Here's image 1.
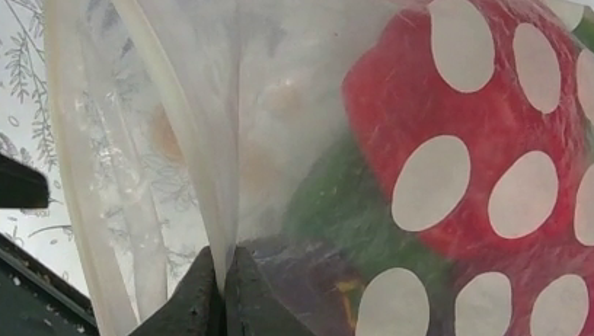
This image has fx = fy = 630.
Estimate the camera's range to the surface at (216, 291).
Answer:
11.2cm.
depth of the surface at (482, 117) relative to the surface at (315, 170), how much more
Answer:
3.2cm.
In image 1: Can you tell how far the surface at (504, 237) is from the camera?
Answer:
19.0cm.
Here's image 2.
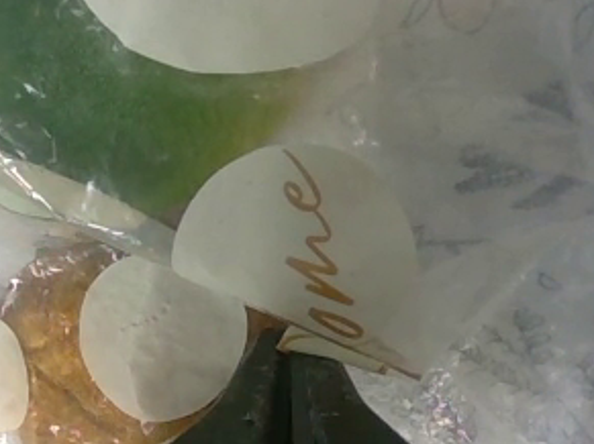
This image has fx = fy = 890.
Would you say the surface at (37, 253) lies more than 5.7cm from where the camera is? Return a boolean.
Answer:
True
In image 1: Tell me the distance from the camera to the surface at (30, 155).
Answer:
35.7cm.
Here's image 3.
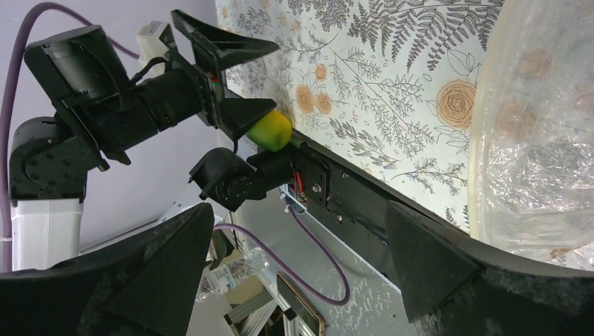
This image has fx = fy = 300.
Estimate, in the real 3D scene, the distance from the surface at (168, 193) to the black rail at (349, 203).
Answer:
51.9cm.
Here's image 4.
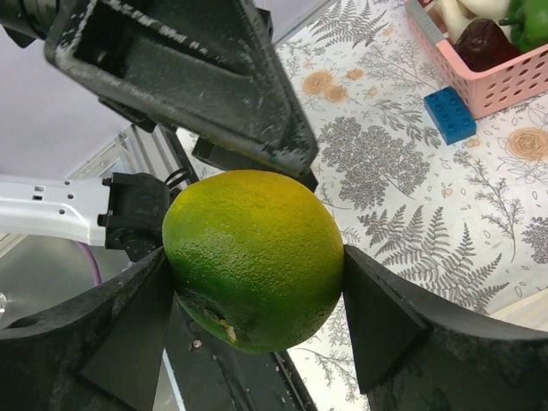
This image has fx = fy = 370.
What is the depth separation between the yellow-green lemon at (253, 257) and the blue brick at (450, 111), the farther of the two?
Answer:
30.7cm.
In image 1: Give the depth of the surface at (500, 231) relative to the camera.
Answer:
18.9cm.
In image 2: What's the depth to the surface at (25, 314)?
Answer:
14.3cm.
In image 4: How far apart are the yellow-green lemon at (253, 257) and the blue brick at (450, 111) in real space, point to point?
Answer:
38.8cm.
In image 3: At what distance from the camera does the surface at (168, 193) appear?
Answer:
75.0cm.
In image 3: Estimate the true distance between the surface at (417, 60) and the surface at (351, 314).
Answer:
43.3cm.
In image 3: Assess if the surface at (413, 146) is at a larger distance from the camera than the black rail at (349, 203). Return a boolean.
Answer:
False
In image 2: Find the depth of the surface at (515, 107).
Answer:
14.2cm.
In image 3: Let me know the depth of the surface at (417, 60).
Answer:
26.2cm.
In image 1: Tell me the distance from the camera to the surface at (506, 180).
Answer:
18.9cm.
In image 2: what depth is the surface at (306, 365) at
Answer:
12.4cm.
